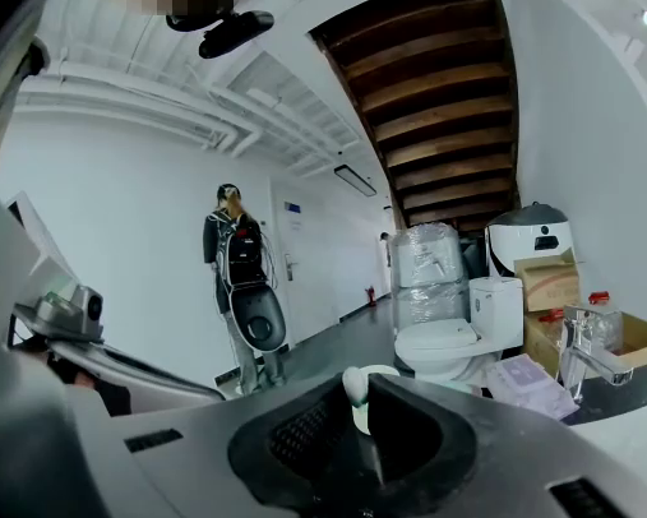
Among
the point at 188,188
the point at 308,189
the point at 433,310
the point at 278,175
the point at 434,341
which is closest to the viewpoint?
the point at 434,341

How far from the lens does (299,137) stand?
203.6 cm

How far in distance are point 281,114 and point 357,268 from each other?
2.866m

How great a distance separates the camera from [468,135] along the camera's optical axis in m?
1.295

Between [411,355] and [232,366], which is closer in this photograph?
[411,355]

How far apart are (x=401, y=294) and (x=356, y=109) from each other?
1.541 metres

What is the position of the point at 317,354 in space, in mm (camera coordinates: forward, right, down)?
(2047, -96, 1074)

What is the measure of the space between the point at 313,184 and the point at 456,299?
2.654 m

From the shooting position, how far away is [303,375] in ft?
5.278

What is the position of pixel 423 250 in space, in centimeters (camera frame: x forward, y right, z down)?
(123.1, 68.9, -6.8)

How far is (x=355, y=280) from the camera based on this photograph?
12.038 feet

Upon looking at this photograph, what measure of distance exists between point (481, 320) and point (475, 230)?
65.98 inches

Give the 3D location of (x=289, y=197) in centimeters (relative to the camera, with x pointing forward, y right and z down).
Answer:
(261.9, -47.8, -84.2)

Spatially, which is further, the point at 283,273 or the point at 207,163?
the point at 283,273

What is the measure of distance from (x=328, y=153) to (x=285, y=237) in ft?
4.053

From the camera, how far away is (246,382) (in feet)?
4.422

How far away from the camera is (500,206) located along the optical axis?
63.94 inches

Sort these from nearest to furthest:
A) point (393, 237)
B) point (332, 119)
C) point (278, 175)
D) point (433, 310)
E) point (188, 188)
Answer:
point (433, 310) → point (393, 237) → point (188, 188) → point (332, 119) → point (278, 175)

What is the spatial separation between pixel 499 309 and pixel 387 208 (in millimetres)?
4672

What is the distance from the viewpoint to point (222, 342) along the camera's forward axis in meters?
1.681

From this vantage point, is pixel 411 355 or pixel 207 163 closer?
pixel 411 355

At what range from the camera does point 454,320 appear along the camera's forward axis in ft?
3.169

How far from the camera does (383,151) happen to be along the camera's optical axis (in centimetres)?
171.9
